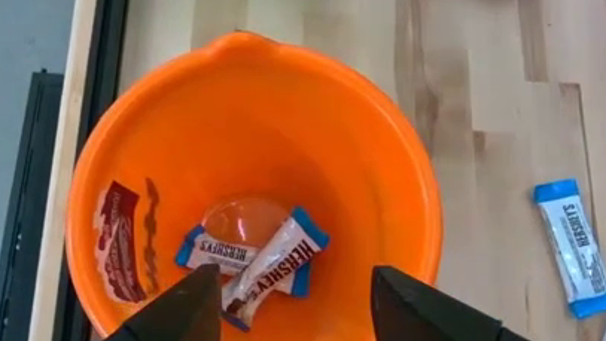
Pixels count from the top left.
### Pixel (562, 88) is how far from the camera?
40.1cm.

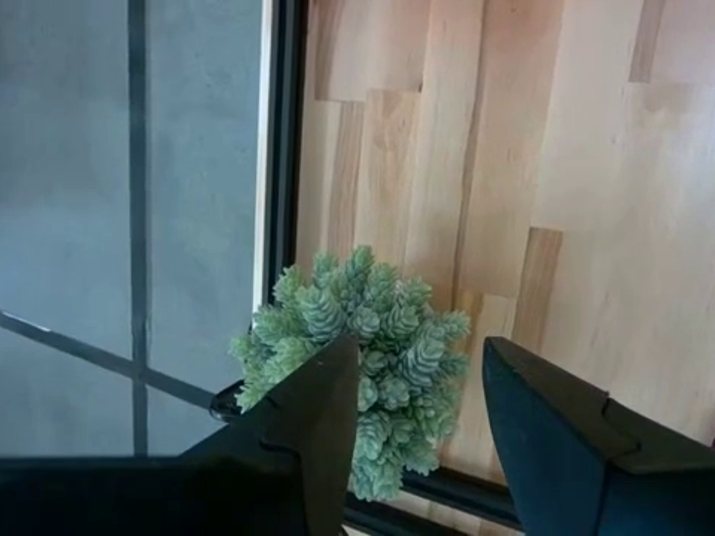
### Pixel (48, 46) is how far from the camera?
166.4cm.

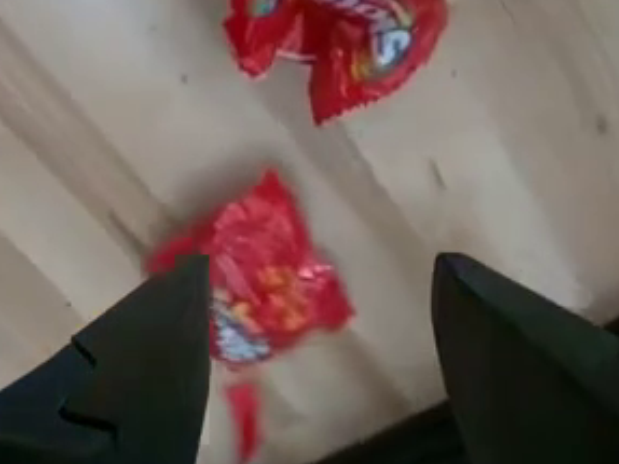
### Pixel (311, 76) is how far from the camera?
22.5cm.

